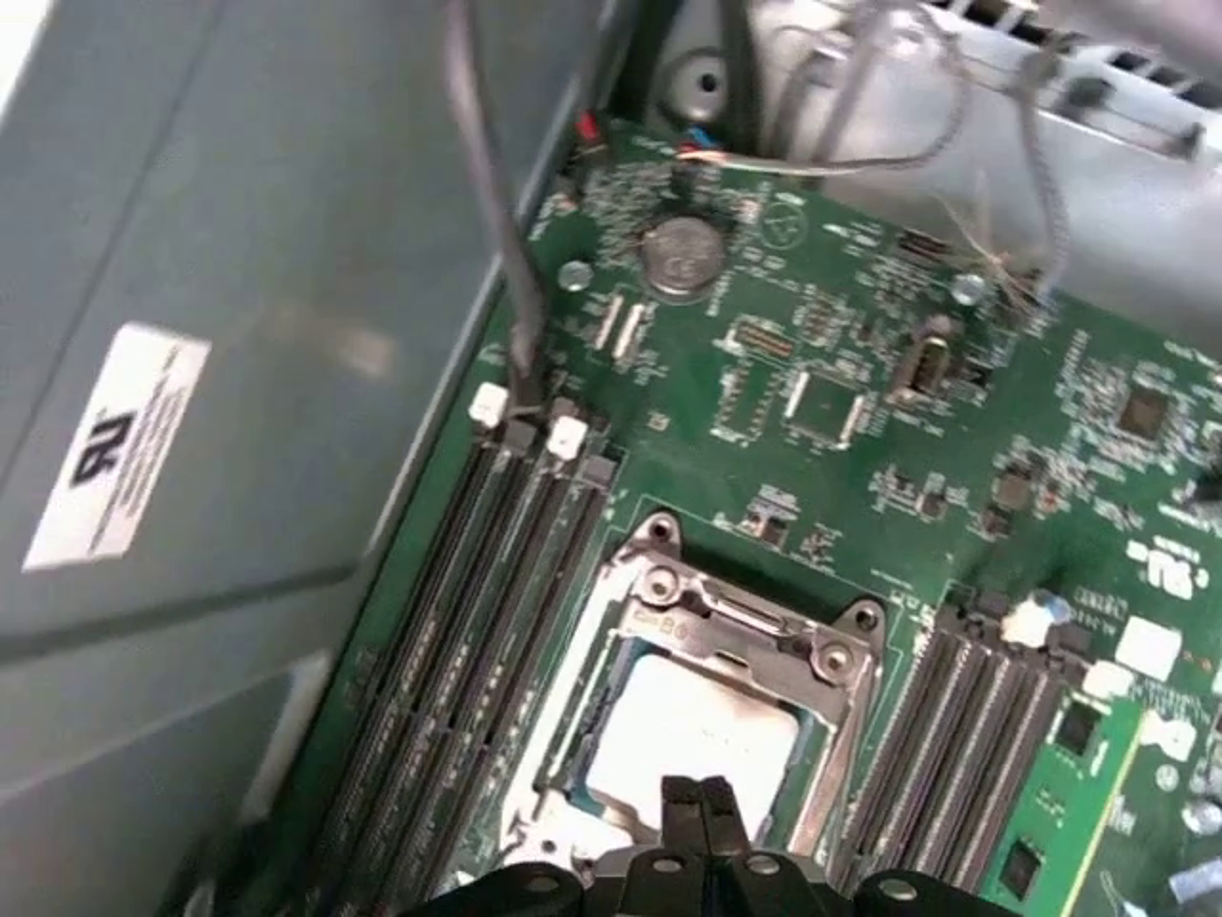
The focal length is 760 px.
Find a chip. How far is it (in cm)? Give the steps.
Location: (1148, 405)
Opposite edges: (1136, 434), (1153, 390)
Size in the image = sqrt((1153 - 1136)^2 + (434 - 390)^2) = 47 px
True size ≈ 1.2 cm
Distance = focal length * true size / size in the image = 760 * 1.2 / 47 = 19.4 cm
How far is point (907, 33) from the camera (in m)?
0.204
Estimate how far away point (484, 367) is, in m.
0.197
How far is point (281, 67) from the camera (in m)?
0.090
